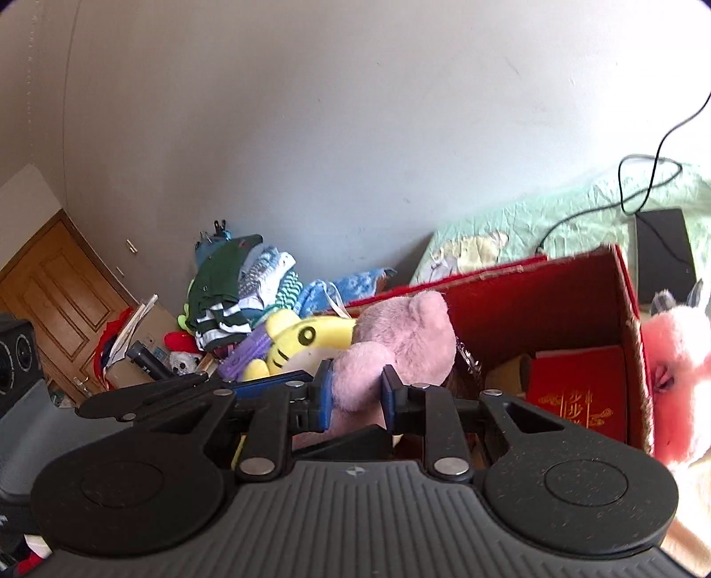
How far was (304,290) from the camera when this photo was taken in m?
0.81

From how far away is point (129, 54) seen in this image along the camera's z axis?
1.938ft

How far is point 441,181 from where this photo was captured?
56.4 centimetres

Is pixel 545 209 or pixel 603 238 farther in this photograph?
pixel 545 209

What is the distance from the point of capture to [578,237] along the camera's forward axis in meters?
0.36

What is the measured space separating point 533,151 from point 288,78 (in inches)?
18.11

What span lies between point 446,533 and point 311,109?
65.7cm

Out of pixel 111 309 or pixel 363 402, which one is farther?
pixel 111 309

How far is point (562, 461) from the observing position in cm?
5.1

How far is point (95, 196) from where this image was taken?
127.6 centimetres

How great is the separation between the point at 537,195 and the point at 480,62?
0.794ft

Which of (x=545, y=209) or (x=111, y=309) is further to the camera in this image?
(x=111, y=309)

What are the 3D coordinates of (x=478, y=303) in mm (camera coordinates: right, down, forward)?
(94, 11, 247)

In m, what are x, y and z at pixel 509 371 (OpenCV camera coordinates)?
(0.127, 0.069, 0.253)

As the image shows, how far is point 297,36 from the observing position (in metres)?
0.46

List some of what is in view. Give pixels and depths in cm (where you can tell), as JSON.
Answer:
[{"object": "yellow tiger plush", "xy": [307, 338], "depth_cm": 26.7}, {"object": "open red cardboard box", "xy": [533, 294], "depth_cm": 21.8}, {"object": "pink-and-white plush", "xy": [676, 356]}, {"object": "pink plush bear", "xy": [400, 343], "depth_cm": 15.0}, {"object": "wooden door", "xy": [58, 285]}]

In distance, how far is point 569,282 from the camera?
19.7cm

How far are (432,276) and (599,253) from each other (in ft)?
1.13
